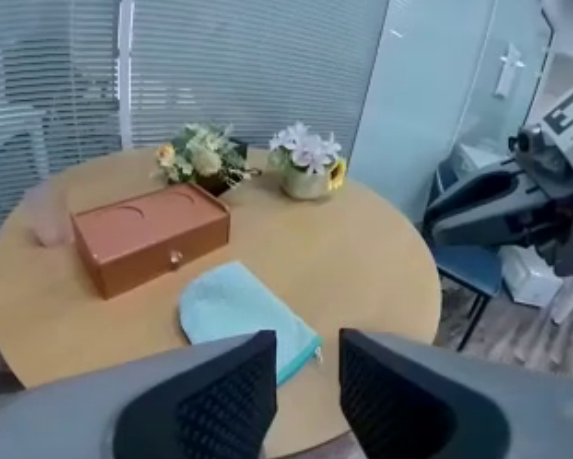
Q: Measured from the camera, is the pouch at (245, 314) farther than the point at (286, 39)?
A: nope
Q: Tell me if the point at (332, 382) is beyond 0.7 m from the camera.
A: nope
Q: Do you think the point at (384, 146) or the point at (529, 41) is closer to the camera? Tell me briefly.
A: Should be the point at (384, 146).
Q: Answer this for the image: the point at (295, 247) closer to the camera than the point at (234, 105)?
A: yep
Q: What's the distance to the point at (358, 35) from the camera position in m? Answer in a sentence.
A: The camera is 1.103 m from the point at (358, 35).
Q: Kindly provide the distance between the point at (384, 146) and the point at (234, 105). Answer in m. Answer in a sentence.
A: They're about 1.004 m apart.
Q: What's the straight distance from the pouch at (245, 314) over to the point at (286, 39) in m? Tell me briefly.
A: Roughly 1.060 m in a straight line.
